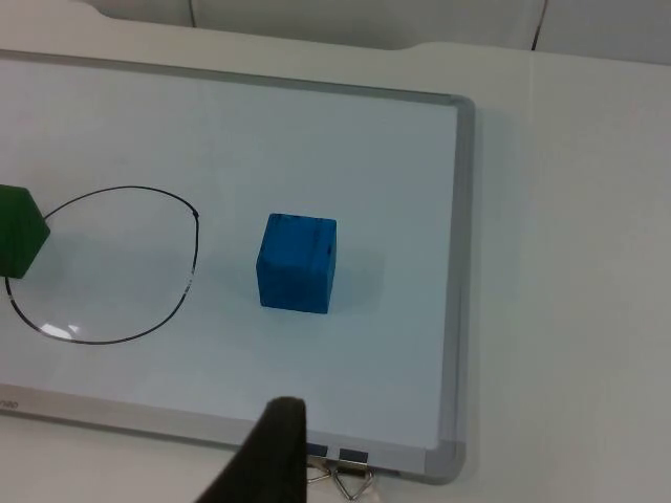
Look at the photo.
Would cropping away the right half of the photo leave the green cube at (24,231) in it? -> yes
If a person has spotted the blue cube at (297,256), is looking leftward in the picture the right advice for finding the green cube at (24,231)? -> yes
